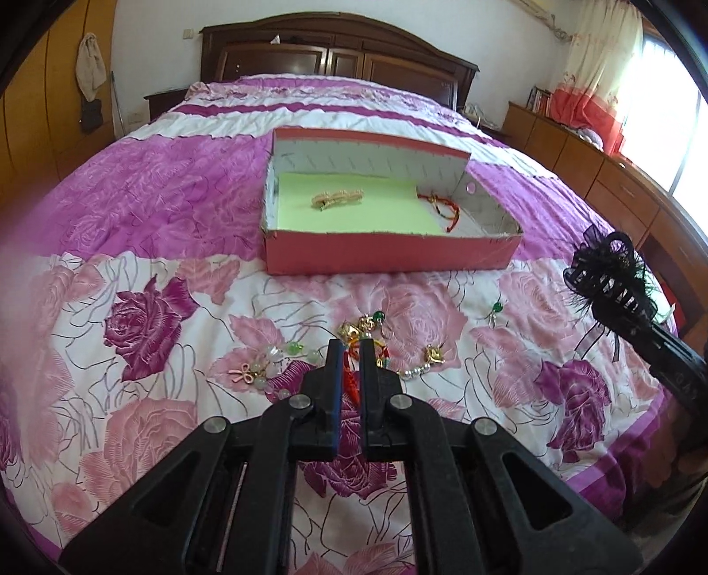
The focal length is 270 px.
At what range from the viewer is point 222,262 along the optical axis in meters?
0.219

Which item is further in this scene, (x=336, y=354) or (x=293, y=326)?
(x=293, y=326)

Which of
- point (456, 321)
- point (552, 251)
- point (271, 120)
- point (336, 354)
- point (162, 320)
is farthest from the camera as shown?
point (271, 120)

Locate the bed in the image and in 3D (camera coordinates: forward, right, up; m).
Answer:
[146, 221], at (0.234, -0.224, 0.067)

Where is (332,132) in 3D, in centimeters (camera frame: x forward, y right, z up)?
(28.6, -2.0, 17.7)

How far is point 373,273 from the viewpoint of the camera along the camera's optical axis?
24.6 centimetres

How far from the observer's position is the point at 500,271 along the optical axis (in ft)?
0.925

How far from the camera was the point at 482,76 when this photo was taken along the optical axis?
5.085 ft

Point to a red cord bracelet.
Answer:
(351,376)

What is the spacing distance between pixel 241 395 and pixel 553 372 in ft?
0.818

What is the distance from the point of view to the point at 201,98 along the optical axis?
857 mm

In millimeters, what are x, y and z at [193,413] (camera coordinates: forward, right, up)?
(122, -88, -75)

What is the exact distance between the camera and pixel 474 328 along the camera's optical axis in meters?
0.216

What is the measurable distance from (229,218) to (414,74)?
6.434 feet

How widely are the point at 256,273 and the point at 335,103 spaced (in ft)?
3.111

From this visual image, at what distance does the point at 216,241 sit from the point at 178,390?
15.3 centimetres

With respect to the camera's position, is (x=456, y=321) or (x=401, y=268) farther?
(x=401, y=268)

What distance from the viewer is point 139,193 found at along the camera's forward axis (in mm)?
266

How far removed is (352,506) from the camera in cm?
10.5
